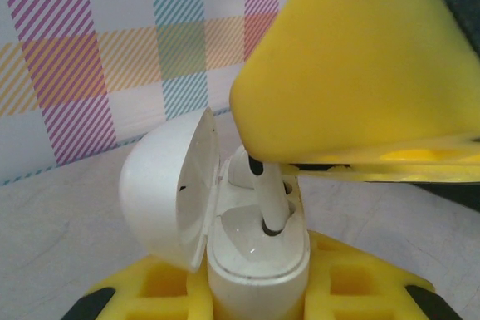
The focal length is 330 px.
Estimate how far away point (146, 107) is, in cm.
53.0
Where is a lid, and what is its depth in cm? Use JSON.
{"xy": [169, 175], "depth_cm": 5.7}
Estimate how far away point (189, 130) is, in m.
0.068
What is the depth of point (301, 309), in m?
0.060
